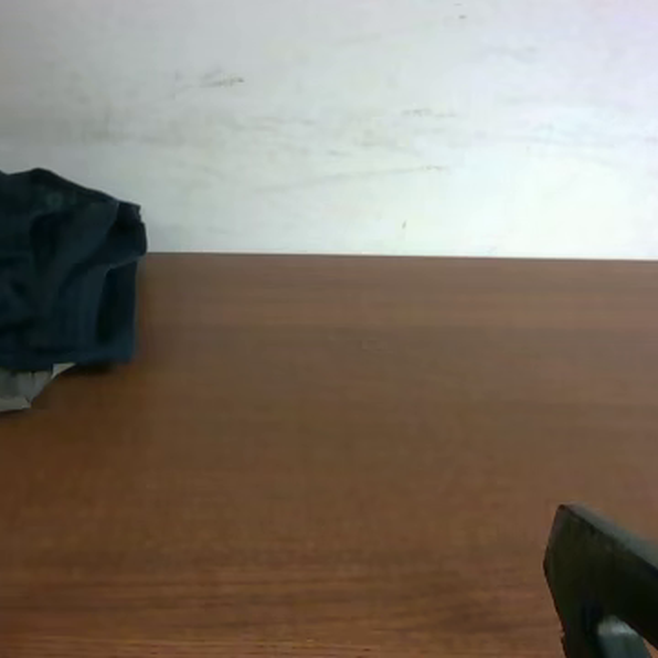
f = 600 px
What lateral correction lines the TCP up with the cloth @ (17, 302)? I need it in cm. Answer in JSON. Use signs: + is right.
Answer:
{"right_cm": -15.5}
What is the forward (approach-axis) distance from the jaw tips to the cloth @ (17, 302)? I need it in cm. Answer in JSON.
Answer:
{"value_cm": 27.0}
